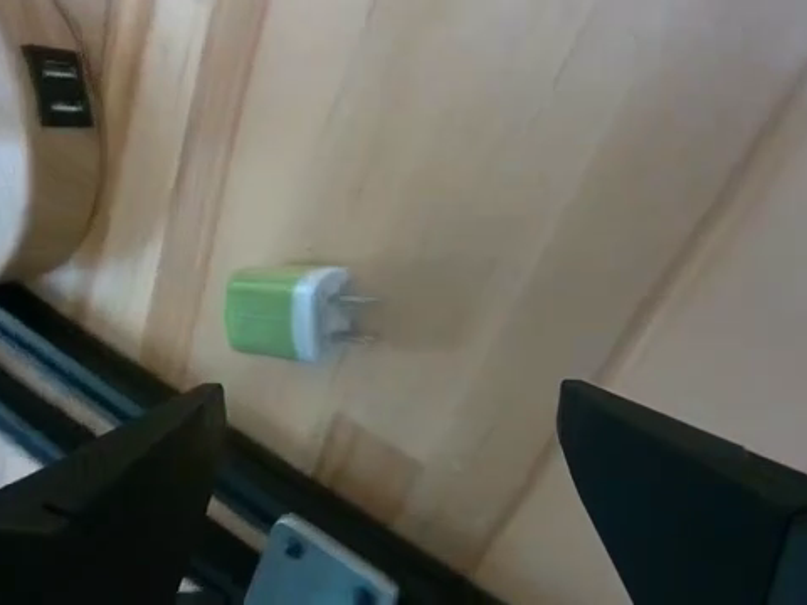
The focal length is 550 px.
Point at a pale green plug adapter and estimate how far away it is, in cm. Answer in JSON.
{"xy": [291, 303], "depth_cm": 16.6}
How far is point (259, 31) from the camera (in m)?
0.175
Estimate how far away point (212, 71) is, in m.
0.187
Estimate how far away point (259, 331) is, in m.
0.172
